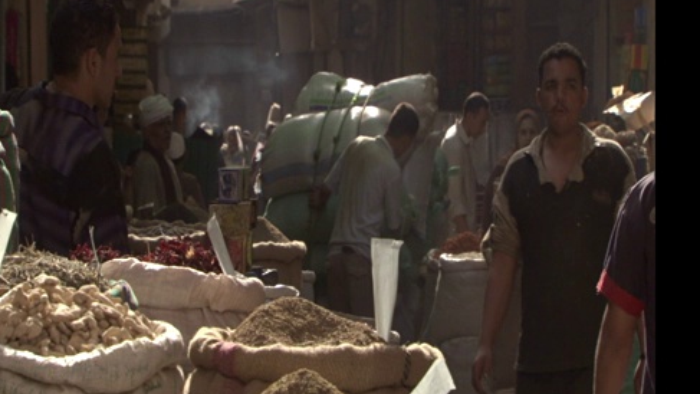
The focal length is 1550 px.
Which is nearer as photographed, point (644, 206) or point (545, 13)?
point (644, 206)

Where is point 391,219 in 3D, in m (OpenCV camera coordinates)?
(0.22, 0.12, 8.29)

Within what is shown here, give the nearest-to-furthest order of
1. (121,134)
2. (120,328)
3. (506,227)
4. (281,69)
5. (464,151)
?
1. (120,328)
2. (506,227)
3. (464,151)
4. (121,134)
5. (281,69)

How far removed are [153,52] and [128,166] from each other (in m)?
9.84

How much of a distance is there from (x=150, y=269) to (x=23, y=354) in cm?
126

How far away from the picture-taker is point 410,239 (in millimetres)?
8526

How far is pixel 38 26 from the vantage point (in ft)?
23.7

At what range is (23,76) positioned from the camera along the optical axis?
7020mm

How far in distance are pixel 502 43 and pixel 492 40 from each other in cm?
20

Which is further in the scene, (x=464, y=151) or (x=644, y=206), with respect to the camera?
(x=464, y=151)

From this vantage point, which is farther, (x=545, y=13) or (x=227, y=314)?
(x=545, y=13)

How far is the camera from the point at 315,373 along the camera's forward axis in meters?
3.25

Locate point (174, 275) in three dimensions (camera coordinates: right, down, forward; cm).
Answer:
(-44, 20, 388)

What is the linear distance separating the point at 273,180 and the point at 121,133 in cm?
163

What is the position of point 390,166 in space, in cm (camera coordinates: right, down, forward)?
(22, -17, 832)

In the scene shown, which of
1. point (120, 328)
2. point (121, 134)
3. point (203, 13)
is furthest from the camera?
point (203, 13)

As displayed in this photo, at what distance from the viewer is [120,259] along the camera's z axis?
3.90 meters

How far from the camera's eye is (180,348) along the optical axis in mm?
2819

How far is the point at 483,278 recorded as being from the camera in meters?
6.55

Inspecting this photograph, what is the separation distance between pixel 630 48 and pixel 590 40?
3.55ft

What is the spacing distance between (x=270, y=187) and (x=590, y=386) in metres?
5.06

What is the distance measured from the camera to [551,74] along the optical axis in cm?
472

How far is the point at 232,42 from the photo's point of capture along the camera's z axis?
110 feet
